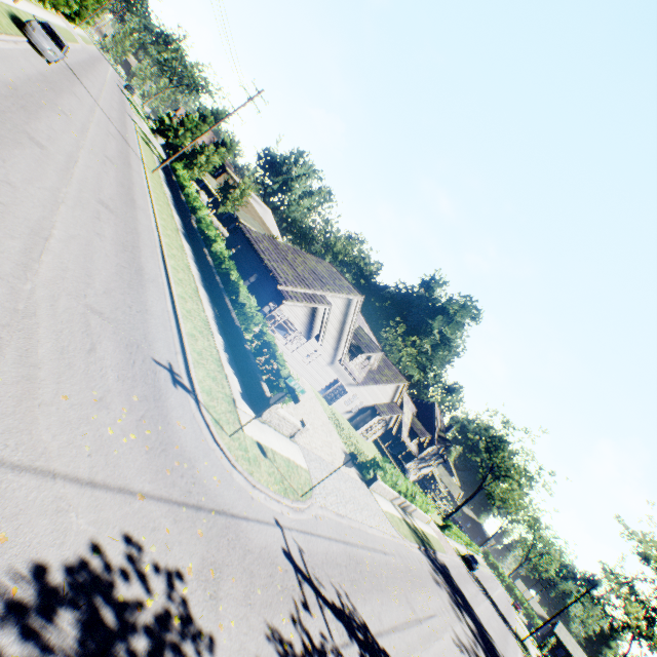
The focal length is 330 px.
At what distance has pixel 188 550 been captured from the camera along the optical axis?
5.59m

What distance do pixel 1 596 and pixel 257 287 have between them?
784 inches

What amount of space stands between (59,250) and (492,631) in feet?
130

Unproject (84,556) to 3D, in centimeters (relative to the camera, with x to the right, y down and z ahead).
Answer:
(-306, 287, 412)

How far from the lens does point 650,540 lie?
28734 millimetres

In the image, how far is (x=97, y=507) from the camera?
184 inches

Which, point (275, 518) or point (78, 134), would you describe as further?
point (78, 134)

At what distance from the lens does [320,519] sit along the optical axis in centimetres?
1118

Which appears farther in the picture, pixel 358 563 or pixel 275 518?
pixel 358 563

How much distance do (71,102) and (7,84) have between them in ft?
29.6

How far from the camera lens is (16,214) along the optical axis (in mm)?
7613

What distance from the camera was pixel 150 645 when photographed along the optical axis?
4.12 metres

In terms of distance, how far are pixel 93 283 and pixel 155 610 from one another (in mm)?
7477

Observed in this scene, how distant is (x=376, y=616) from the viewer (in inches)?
404

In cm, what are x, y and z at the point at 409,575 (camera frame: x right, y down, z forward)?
(408, 1251, 1664)

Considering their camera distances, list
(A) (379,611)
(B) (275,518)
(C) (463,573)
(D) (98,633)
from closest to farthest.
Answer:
1. (D) (98,633)
2. (B) (275,518)
3. (A) (379,611)
4. (C) (463,573)

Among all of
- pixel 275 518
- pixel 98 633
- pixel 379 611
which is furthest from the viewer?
pixel 379 611

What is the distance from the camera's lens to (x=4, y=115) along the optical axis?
10.5 metres

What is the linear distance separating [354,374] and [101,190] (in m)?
23.4

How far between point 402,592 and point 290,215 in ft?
250

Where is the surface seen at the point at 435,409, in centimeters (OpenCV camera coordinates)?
(1797, 1350, 5503)

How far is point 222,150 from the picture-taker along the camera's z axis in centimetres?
4500

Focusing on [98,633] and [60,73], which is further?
[60,73]
